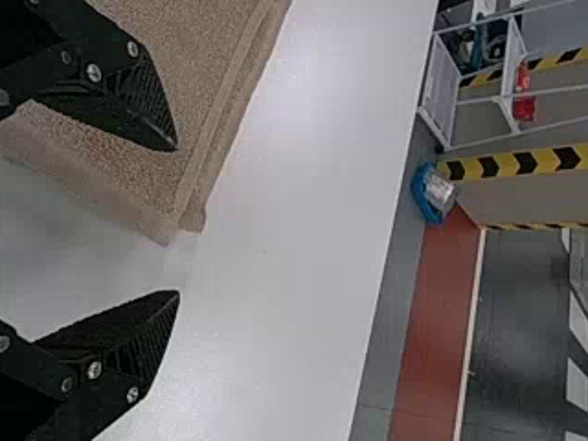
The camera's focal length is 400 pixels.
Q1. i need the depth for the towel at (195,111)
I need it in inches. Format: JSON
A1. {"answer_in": 10}

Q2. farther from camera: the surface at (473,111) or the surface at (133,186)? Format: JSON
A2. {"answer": "surface at (473,111)"}

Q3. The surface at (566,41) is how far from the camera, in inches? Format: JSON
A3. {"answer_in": 83}

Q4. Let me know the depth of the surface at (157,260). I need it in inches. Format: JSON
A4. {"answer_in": 10}

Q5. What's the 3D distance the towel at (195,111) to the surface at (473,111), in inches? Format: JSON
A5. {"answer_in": 95}

